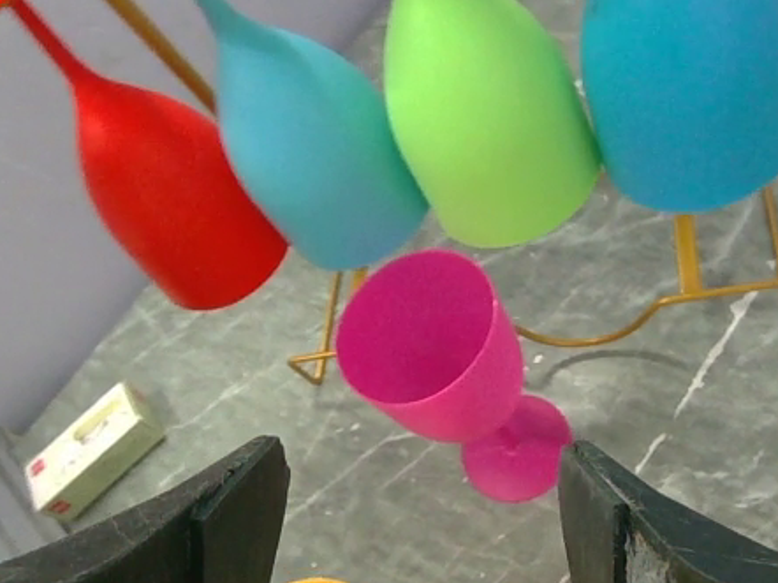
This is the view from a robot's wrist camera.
is the small white box over 10 cm wide
[A] Yes [B] No
B
Which is closer to where the photo was taken from, the small white box or the stem seen at (x=60, y=55)?
[A] the stem [B] the small white box
A
What length does the small white box have?
[A] 12 cm [B] 48 cm [C] 24 cm [D] 97 cm
A
Report the point-to-point distance between the stem seen at (x=60, y=55) and the small white box seen at (x=115, y=430).
[A] 78 cm [B] 52 cm [C] 23 cm [D] 35 cm
D
